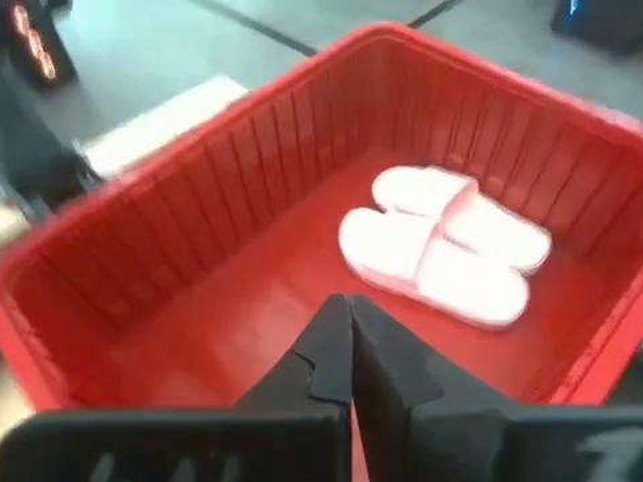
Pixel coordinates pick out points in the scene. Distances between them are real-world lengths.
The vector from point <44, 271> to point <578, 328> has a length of 57.2 cm.
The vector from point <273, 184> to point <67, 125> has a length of 217.1 cm.
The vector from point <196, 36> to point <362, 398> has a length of 315.3 cm.
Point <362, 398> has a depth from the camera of 8.9 cm.
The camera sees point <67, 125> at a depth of 227.7 cm.
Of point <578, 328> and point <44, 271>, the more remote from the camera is point <578, 328>.
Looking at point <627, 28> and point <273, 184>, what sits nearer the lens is point <273, 184>.
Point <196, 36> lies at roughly 281.3 cm from the camera.
